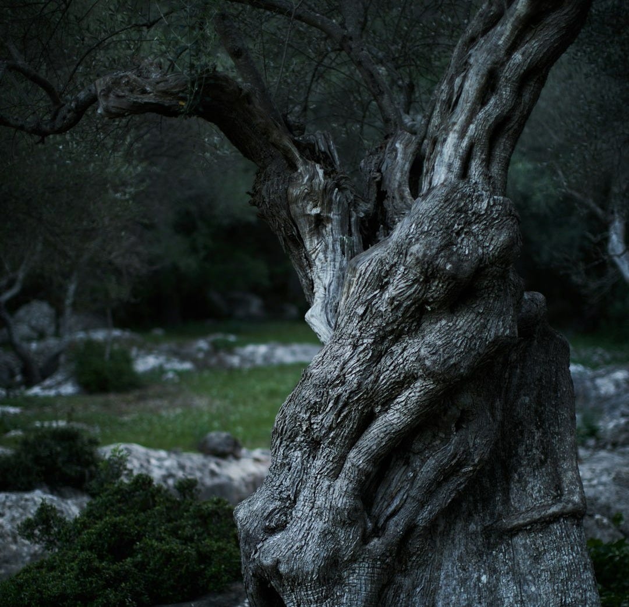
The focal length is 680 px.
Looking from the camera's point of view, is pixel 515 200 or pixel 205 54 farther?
pixel 515 200

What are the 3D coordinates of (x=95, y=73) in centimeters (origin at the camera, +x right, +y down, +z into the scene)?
(-199, -210, 621)

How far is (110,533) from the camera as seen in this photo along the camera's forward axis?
562 centimetres

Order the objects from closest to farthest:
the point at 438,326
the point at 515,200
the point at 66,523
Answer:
1. the point at 438,326
2. the point at 66,523
3. the point at 515,200

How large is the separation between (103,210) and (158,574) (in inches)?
207

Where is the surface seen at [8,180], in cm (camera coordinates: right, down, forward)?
(-328, -132, 730)

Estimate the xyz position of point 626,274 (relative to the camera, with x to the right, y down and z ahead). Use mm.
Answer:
(4136, -386, 9031)

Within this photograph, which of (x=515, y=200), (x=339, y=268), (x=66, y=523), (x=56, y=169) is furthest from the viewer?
(x=515, y=200)

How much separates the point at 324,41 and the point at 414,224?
3.54 metres

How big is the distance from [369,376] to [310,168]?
5.58ft

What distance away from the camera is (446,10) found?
23.3 feet

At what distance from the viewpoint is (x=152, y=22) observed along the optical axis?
523 centimetres

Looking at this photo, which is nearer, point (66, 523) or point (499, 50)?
point (499, 50)

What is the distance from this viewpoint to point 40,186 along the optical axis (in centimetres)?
798

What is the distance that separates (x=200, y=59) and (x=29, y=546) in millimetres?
4760

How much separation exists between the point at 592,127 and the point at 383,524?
229 inches

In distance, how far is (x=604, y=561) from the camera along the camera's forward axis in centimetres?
613

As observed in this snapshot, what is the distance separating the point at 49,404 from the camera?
584 inches

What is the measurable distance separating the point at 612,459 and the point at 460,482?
6.53 m

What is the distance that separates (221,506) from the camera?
6.45 m

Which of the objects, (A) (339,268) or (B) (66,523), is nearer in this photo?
(A) (339,268)

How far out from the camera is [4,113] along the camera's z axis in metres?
5.59

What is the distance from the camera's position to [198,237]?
72.1 feet
